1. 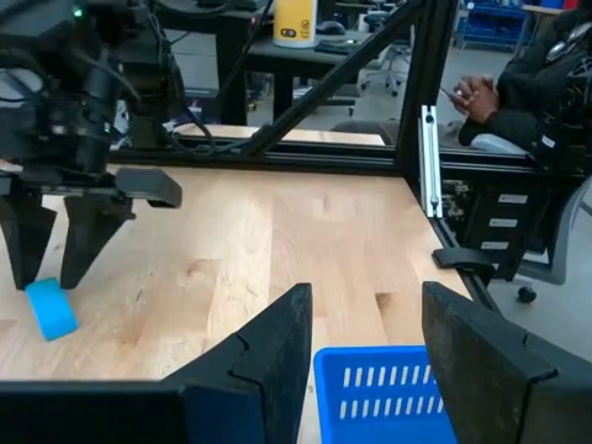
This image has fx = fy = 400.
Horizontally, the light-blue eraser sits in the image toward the left.
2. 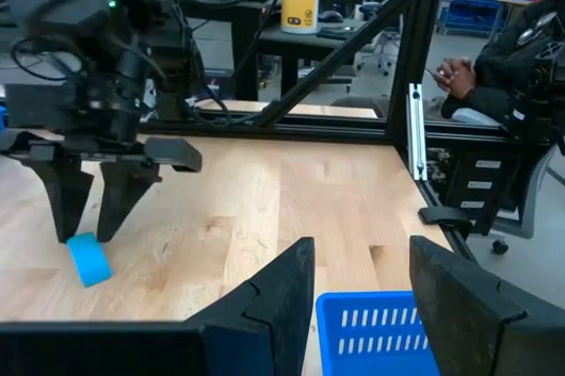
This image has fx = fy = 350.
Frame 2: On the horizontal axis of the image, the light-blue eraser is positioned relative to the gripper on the left.
